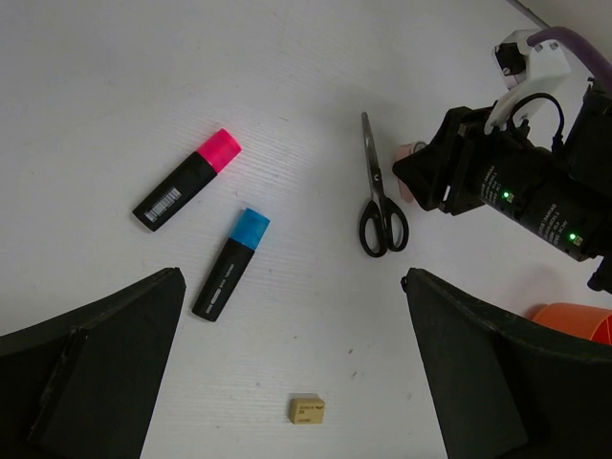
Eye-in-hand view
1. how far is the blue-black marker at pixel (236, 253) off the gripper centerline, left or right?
left: 57 millimetres
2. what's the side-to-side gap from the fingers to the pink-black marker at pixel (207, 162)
left: 79 millimetres
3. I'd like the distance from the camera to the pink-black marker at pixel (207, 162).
315 millimetres
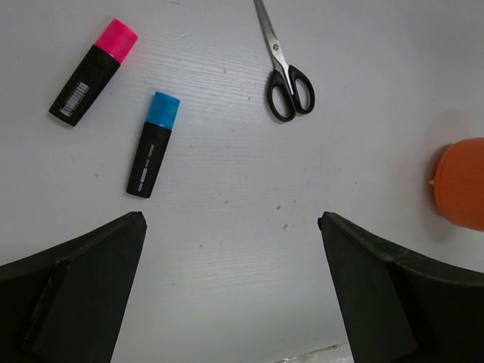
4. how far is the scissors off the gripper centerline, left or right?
right: 53 millimetres
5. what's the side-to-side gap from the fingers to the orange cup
right: 319 millimetres
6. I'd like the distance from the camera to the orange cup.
428 millimetres
